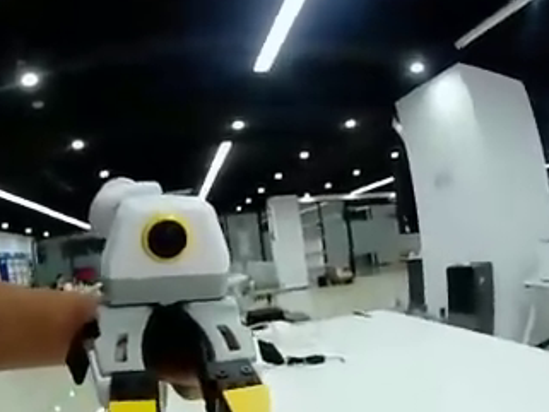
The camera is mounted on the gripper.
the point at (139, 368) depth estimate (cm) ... 16.1
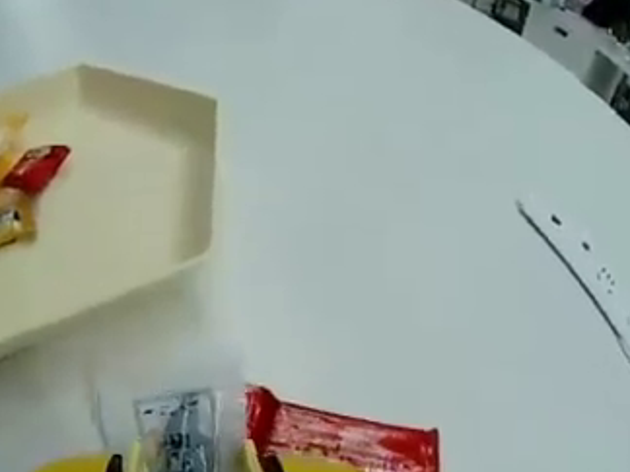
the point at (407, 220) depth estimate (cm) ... 24.3
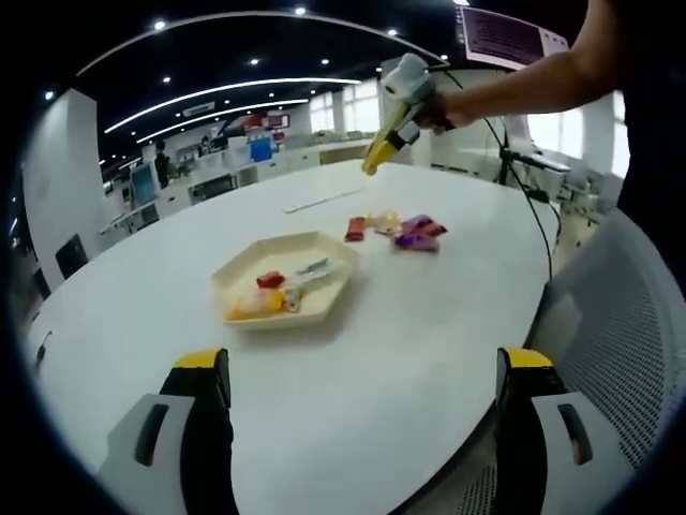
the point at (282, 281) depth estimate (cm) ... 30.8
